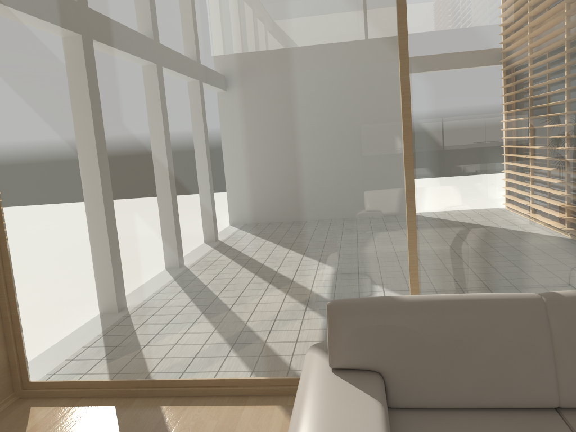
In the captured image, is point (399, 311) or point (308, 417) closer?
point (308, 417)

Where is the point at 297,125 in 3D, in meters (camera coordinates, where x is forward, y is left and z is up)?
(2.87, -0.05, 0.52)

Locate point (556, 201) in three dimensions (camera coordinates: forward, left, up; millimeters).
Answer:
(2721, -1462, 81)

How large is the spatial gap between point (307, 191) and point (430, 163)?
707mm

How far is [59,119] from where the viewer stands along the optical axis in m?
3.05

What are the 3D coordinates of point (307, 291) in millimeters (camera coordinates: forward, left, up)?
(3004, -117, -456)

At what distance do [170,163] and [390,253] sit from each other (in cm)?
141

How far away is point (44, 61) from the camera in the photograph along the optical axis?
3006 mm

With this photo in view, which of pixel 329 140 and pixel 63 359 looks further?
pixel 63 359

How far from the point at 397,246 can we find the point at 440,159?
21.5 inches

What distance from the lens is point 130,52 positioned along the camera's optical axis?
2929mm

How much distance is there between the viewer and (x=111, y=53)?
2947 millimetres

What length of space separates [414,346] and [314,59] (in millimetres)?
1644

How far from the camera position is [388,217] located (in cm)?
288

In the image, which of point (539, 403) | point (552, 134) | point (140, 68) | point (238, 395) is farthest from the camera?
point (238, 395)

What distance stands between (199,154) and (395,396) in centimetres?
174

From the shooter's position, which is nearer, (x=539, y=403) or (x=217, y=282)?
(x=539, y=403)

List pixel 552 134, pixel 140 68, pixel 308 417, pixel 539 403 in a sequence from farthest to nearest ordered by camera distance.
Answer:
pixel 140 68 → pixel 552 134 → pixel 539 403 → pixel 308 417

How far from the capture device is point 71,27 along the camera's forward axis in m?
2.95

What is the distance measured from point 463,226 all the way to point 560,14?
47.4 inches

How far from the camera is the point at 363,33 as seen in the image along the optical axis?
2.75 metres

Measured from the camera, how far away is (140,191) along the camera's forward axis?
3050 mm

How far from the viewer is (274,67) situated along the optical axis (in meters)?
2.84
